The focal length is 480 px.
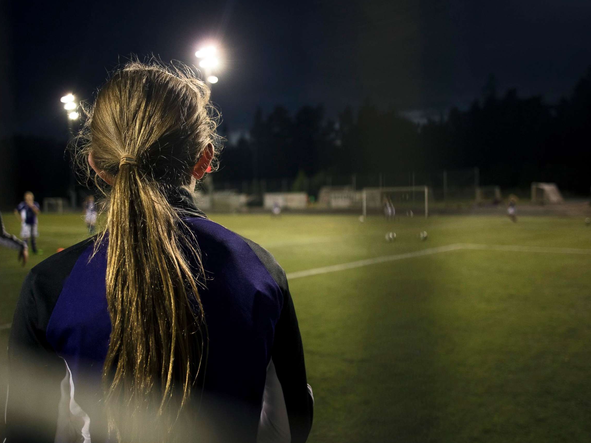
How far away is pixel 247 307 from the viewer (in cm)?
124

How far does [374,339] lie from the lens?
237 inches

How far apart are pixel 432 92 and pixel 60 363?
61576 mm

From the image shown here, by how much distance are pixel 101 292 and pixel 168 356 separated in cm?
24

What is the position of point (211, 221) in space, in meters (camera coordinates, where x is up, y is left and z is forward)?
(0.00, 0.24, 1.35)

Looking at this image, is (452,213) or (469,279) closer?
(469,279)

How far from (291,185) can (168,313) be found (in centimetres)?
6358

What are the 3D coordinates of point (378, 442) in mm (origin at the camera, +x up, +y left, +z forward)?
(-1623, -603, 3520)

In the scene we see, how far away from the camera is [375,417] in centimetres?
392

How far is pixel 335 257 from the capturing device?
45.9ft

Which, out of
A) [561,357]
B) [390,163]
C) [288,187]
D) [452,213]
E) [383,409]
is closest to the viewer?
[383,409]

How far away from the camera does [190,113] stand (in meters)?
1.40

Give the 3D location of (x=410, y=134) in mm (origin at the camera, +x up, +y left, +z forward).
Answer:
(7662, -10095, 42213)

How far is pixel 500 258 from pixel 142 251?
44.4 ft

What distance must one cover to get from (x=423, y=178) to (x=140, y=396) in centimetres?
4793

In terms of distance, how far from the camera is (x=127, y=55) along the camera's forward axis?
2513mm

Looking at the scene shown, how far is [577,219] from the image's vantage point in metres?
29.0

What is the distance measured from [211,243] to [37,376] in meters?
0.59

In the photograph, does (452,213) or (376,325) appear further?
(452,213)

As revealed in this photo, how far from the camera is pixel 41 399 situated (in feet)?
4.17

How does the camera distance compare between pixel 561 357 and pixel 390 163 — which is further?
pixel 390 163

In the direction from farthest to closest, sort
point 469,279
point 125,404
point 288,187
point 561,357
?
point 288,187 > point 469,279 > point 561,357 > point 125,404

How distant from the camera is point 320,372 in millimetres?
4935
